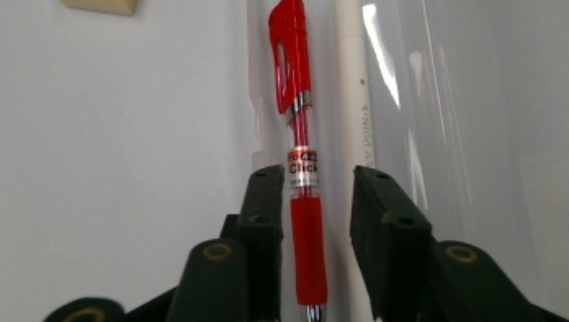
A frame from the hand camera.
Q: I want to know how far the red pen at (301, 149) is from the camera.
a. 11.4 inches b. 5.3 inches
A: b. 5.3 inches
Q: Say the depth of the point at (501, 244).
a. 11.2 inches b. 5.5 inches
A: b. 5.5 inches
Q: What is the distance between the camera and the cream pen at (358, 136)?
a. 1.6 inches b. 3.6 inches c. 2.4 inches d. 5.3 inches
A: d. 5.3 inches
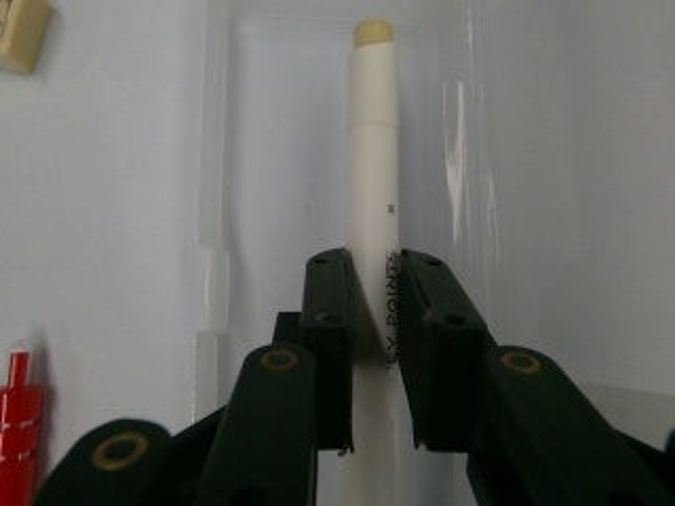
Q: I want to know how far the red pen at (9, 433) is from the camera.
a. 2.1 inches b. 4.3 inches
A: b. 4.3 inches
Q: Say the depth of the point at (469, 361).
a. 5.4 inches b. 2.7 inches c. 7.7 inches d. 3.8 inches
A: b. 2.7 inches
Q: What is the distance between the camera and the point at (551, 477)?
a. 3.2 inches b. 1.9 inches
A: b. 1.9 inches
